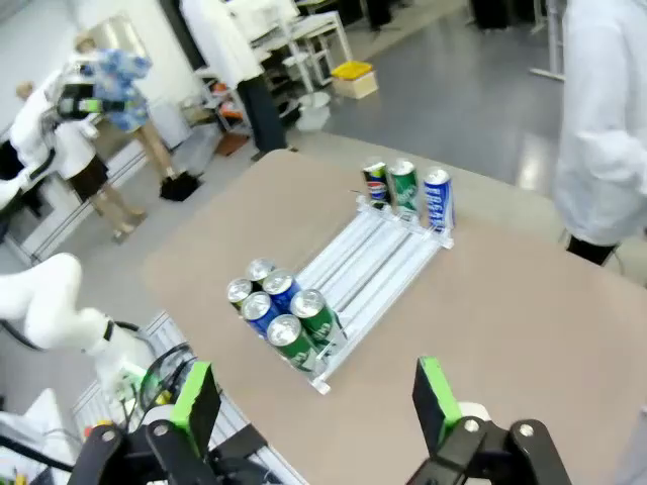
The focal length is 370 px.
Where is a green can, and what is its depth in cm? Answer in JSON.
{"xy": [308, 305], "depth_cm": 53.4}
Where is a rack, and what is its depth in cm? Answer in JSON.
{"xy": [380, 252], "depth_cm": 73.3}
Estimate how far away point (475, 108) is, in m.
2.481
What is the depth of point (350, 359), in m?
0.609
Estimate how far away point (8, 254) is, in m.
3.085
